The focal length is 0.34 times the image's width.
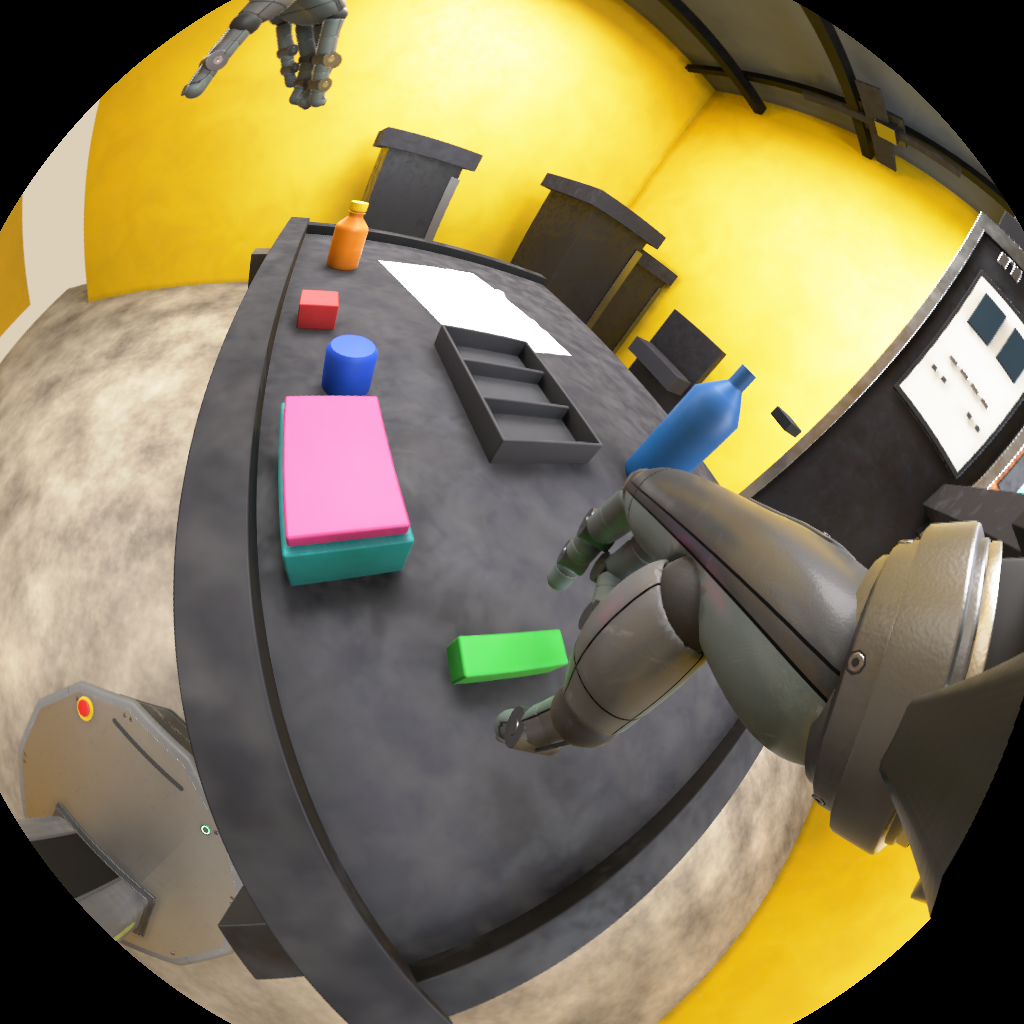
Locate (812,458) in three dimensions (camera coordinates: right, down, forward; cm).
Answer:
(73.9, -13.2, 63.7)

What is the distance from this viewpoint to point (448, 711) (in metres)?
0.191

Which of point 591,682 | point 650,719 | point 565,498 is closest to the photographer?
point 591,682

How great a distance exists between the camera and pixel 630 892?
124 mm

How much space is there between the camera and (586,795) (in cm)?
18.7

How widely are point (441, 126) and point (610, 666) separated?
260.4 cm

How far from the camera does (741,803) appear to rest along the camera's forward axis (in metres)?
0.927

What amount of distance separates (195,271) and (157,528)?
192.5cm

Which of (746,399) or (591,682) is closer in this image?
(591,682)

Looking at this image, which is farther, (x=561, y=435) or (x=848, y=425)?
(x=848, y=425)

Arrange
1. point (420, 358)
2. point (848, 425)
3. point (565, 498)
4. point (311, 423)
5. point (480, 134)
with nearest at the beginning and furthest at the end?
point (311, 423)
point (565, 498)
point (420, 358)
point (848, 425)
point (480, 134)

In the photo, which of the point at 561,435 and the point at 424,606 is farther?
the point at 561,435

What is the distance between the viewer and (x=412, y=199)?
117.1 centimetres

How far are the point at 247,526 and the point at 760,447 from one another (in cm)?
220.2

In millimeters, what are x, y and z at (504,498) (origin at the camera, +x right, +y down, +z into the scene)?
(-7, -12, 321)

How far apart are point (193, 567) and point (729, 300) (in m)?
2.517

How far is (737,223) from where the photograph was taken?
4.553 ft

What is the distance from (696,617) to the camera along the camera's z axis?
73 millimetres

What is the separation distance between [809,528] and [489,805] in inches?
8.59

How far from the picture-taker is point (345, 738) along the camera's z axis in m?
0.154

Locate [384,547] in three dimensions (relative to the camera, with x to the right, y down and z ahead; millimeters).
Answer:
(-75, 21, 197)

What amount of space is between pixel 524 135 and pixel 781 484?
99.03 inches

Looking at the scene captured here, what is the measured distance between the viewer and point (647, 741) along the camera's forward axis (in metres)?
0.231
